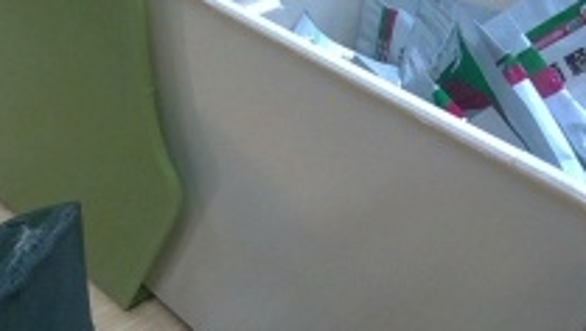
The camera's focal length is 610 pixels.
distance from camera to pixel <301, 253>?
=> 5 inches
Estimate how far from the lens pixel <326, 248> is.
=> 4 inches
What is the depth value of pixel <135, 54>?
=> 5 inches
